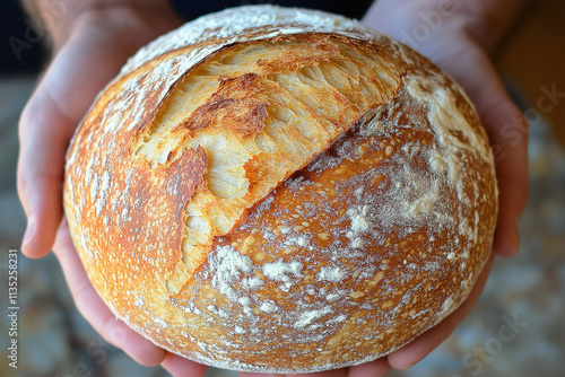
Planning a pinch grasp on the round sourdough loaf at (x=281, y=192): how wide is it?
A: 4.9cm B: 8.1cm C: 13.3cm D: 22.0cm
D
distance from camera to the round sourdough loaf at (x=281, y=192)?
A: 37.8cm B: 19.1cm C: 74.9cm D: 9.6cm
A
